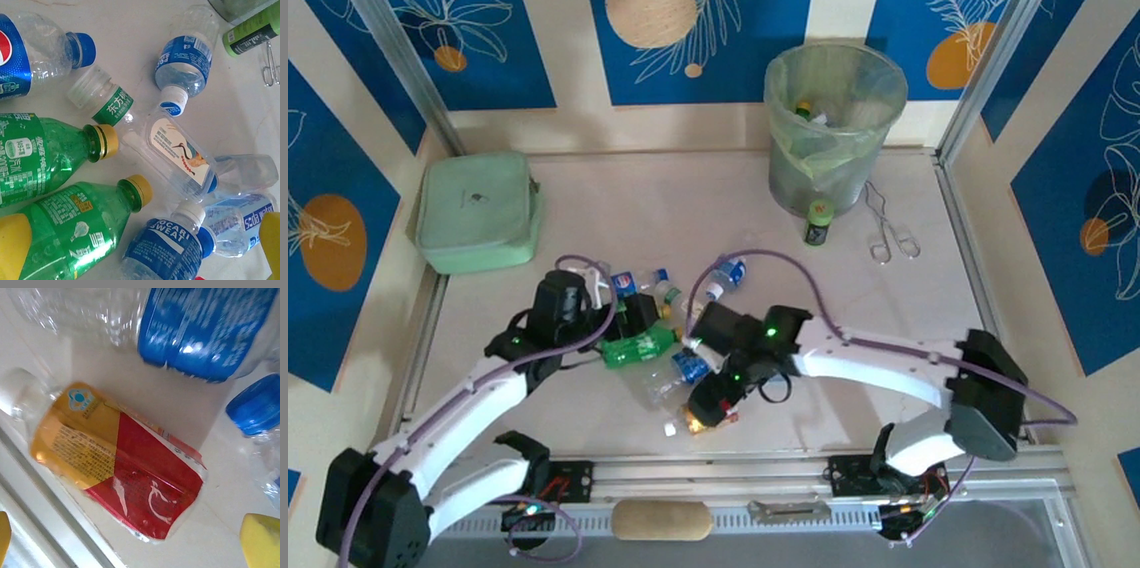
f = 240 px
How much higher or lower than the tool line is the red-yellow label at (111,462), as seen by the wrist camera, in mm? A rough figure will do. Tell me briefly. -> Target offset 5 millimeters up.
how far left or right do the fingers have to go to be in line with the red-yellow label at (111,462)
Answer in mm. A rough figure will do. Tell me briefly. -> 7 millimeters left, roughly.
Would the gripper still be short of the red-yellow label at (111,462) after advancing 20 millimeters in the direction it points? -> yes
